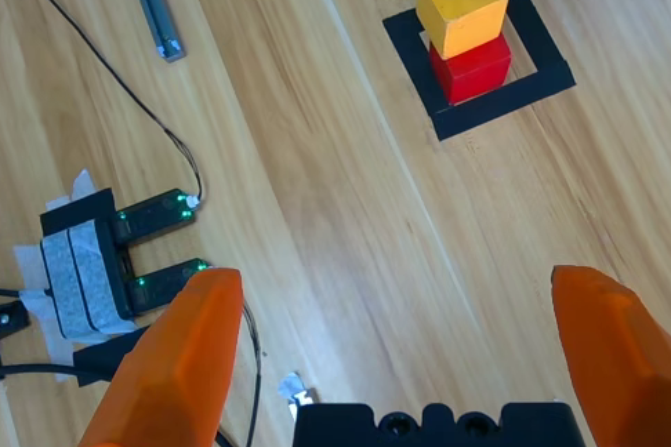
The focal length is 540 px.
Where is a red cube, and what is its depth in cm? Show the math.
Pixel: (474, 72)
Opposite edges: (436, 75), (510, 65)
Size in the image = sqrt((510 - 436)^2 + (75 - 65)^2) = 75 px
True size ≈ 4.8 cm
Distance = focal length * true size / size in the image = 540 * 4.8 / 75 = 34.6 cm
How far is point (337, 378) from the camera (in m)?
0.352
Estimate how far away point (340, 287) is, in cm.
36.2
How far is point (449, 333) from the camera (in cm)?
35.1
